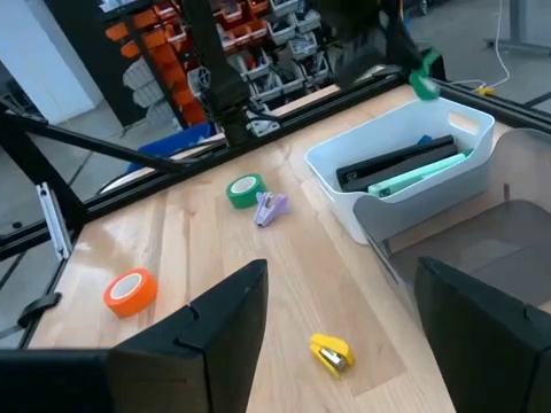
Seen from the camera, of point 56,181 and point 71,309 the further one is point 56,181.
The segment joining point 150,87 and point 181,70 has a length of 317 mm.
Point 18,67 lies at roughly 4588 mm from the camera.
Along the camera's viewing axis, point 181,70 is 2585 mm out.
